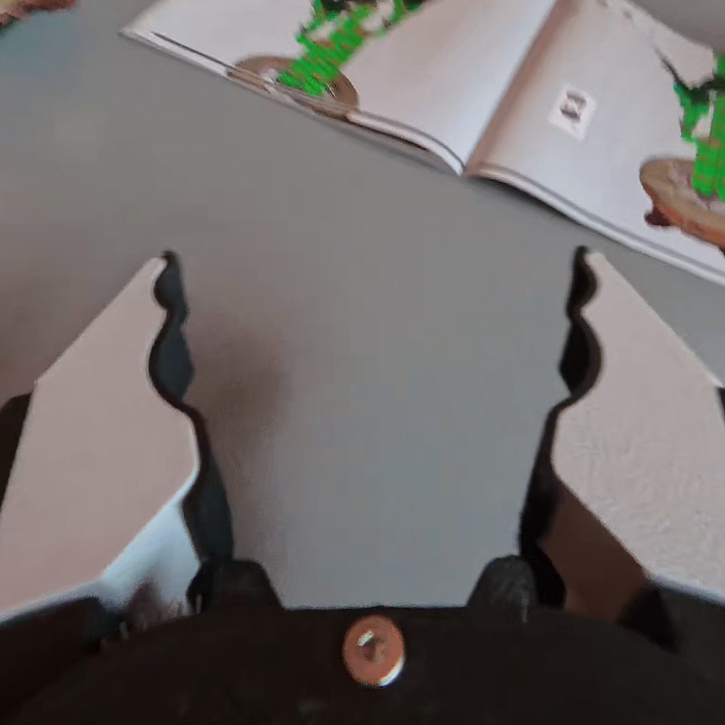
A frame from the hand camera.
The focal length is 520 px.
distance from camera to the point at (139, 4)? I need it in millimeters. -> 269 mm
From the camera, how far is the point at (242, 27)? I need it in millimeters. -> 265 mm
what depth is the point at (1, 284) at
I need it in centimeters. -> 20.3 cm
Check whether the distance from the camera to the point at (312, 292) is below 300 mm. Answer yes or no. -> Yes
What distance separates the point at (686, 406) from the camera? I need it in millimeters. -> 82 mm
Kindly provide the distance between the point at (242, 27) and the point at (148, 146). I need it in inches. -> 3.8 in
